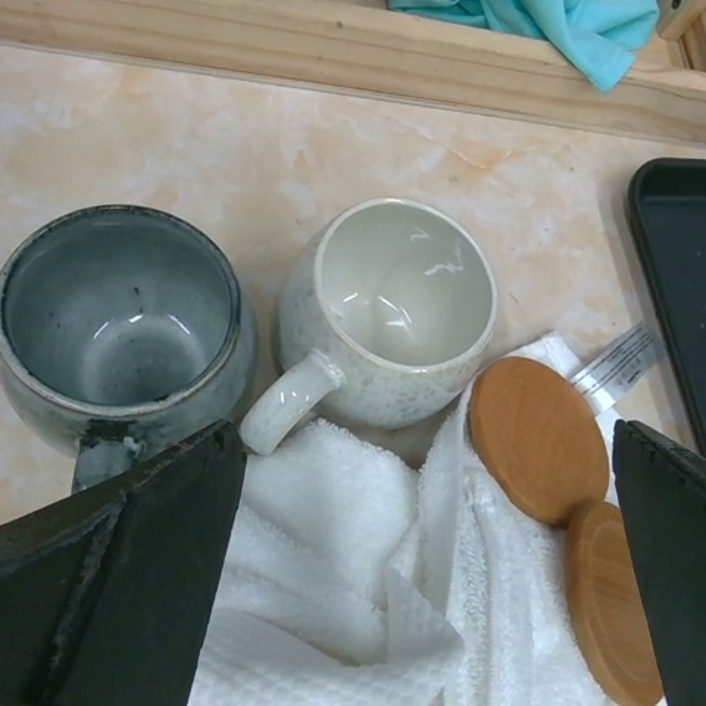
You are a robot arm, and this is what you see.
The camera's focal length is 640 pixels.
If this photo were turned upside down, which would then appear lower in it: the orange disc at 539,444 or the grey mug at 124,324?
the grey mug
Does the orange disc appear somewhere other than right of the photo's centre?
no
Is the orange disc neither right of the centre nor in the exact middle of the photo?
no
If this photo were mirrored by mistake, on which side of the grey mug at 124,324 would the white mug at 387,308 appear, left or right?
left
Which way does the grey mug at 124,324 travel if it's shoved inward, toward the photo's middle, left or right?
right
